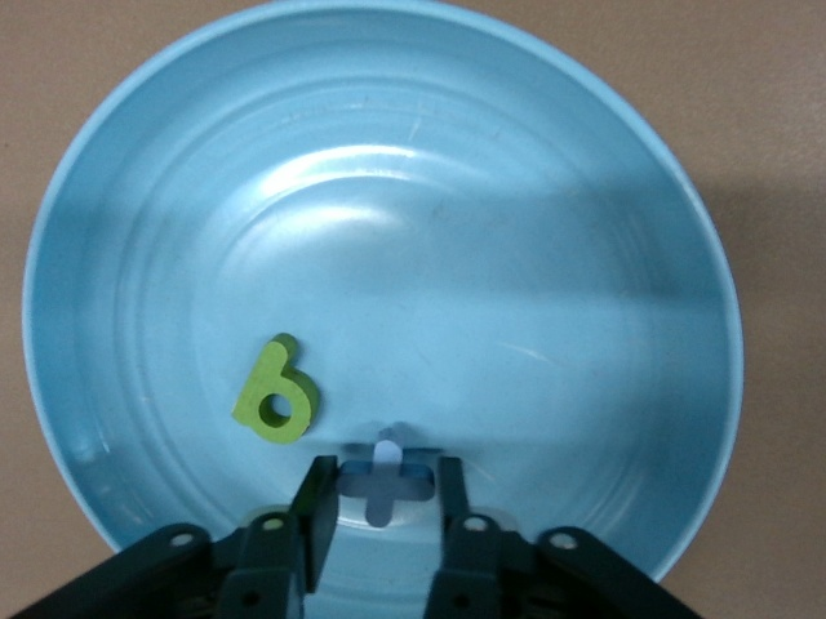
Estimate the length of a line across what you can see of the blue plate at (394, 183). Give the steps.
Real size ≈ 18.5 cm
Edges: (28, 260), (734, 299)
Apparent size = √((734 - 28)² + (299 - 260)²) = 707 px
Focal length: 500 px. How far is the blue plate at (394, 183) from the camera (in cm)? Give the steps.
Depth = focal length × real size / apparent size = 500 × 18.5 / 707 = 13.1 cm
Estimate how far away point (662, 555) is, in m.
0.137
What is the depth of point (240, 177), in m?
0.147
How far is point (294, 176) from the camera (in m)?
0.146
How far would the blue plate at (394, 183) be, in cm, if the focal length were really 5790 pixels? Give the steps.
Depth = focal length × real size / apparent size = 5790 × 18.5 / 707 = 151.5 cm
